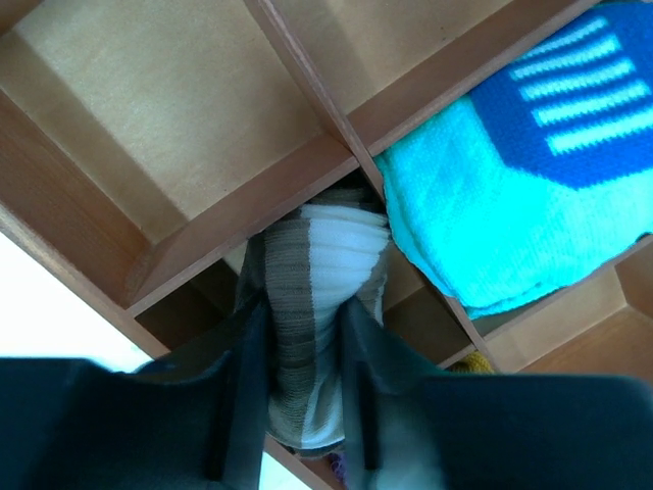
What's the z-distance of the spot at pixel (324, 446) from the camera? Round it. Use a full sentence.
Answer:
The estimated depth of the spot at pixel (324, 446) from the camera is 15 centimeters.
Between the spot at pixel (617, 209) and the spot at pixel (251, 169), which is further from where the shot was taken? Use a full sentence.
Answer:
As for the spot at pixel (251, 169) and the spot at pixel (617, 209), the farther away is the spot at pixel (251, 169).
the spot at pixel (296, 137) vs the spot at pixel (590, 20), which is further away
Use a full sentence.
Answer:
When the spot at pixel (296, 137) and the spot at pixel (590, 20) are compared by camera distance, the farther is the spot at pixel (296, 137).
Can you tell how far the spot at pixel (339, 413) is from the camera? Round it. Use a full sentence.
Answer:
The camera is separated from the spot at pixel (339, 413) by 13 centimeters.
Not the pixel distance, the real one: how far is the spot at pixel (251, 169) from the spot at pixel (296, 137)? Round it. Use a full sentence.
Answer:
Between the spot at pixel (251, 169) and the spot at pixel (296, 137), the distance is 2 centimeters.
